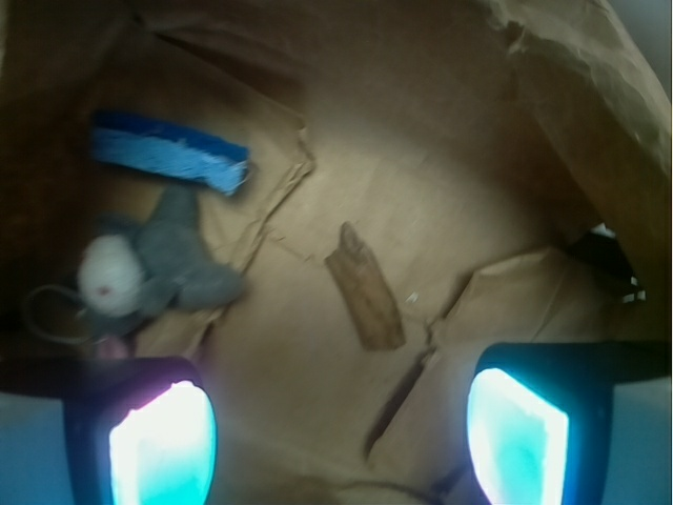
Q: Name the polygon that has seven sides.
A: Heptagon
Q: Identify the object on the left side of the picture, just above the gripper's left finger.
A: It is a grey and white plush toy that looks like a mouse.
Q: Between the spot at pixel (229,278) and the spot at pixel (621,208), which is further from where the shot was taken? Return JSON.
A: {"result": "spot at pixel (229,278)"}
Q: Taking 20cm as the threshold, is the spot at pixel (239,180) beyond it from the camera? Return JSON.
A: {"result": false}
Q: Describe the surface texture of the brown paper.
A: Creased and wrinkled
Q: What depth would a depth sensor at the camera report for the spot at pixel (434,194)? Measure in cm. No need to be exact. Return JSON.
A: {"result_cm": 16}
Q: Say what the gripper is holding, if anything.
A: Nothing
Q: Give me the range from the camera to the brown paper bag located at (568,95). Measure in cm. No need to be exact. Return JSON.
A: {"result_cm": 9}
